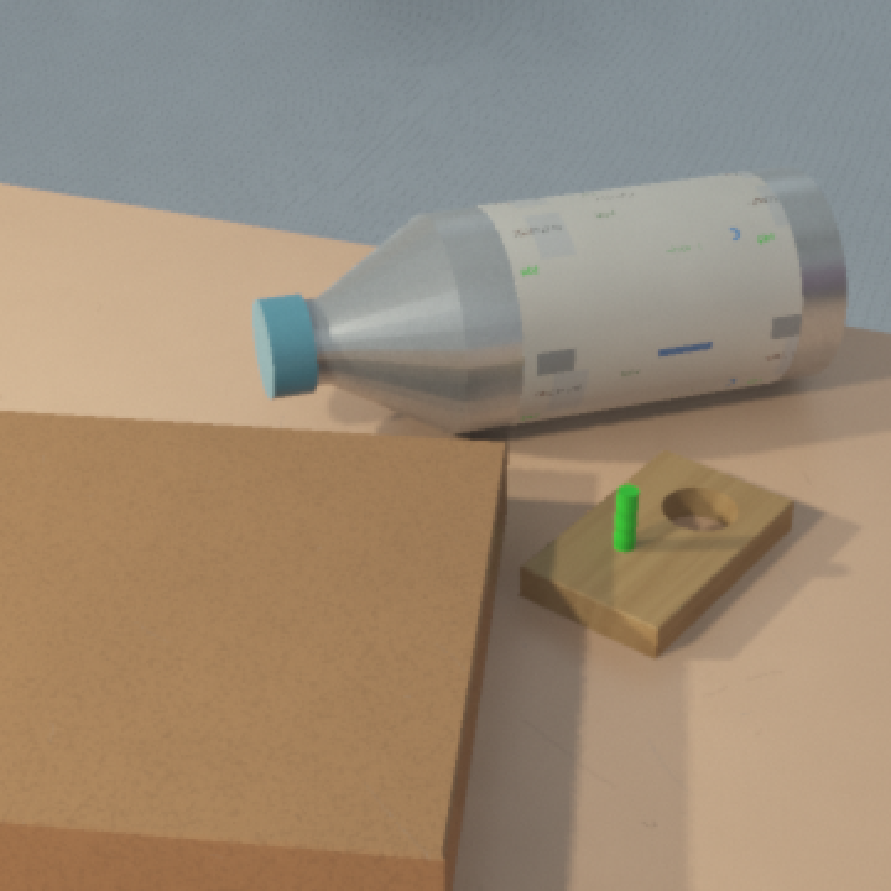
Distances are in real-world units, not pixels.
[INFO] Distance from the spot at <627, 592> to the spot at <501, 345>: 8.6 cm
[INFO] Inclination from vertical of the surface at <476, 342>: 18 degrees
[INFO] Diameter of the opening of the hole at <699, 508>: 2.1 cm
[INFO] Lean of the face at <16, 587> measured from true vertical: 90 degrees
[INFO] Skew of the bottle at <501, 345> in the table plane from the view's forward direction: 73 degrees
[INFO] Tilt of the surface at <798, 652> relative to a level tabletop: 0 degrees
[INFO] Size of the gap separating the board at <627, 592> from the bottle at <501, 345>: 2.2 cm
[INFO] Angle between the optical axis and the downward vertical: 57 degrees
